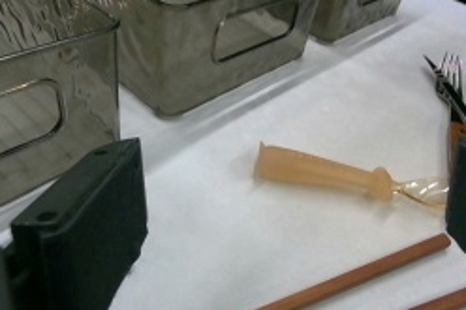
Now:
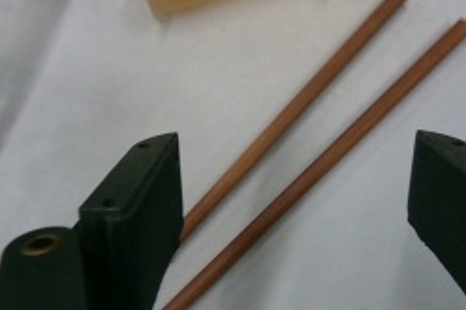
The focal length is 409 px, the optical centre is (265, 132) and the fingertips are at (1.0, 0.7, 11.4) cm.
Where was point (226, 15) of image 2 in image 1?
[305, 197]
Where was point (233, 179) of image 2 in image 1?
out of view
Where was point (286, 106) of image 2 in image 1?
[330, 280]
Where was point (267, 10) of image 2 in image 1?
[337, 207]
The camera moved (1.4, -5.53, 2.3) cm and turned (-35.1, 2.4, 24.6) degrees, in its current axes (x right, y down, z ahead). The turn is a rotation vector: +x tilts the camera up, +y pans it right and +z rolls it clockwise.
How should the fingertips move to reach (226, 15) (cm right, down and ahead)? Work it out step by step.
Same point in image 1: (305, 197)
Lens distortion: small
Corrected for the turn = (305, 197) rotated by (35.1, -2.4, -24.6) degrees = (258, -82)
Parallax in y = -82 - 15 = -97 px
Pixels from centre = -82 - 132 = -214 px
Depth = (focal length * move down - pixels from centre * move ahead) / parallax = (409 * (-5.53) - (-214) * 2.3) / (-97) = (-2261.77 - (-492.2)) / (-97) = -1769.57 / (-97) = 18.2 cm
Right of the camera = (x - centre x) * depth / focal length = (226 - 265) * 18.2 / 409 = -1.7 cm
Down from the camera = (y - centre y) * depth / focal length = (15 - 132) * 18.2 / 409 = -5.2 cm
From the fingertips = (right, down, depth) - fingertips = (-1.7, -5.2, 18.2) - (1.0, 0.7, 11.4) = (-2.7, -5.9, 6.8) cm
Between the fingers? no
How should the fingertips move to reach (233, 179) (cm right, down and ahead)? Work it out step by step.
Same point in image 1: out of view, so can't triangulate
Estimated depth ≈ 16.2 cm
Right of the camera = (x - centre x) * depth / focal length = (233 - 265) * 16.2 / 409 = -1.3 cm
Down from the camera = (y - centre y) * depth / focal length = (179 - 132) * 16.2 / 409 = 1.9 cm
From the fingertips = (right, down, depth) - fingertips = (-1.3, 1.9, 16.2) - (1.0, 0.7, 11.4) = (-2.3, 1.2, 4.8) cm
Between the fingers? no
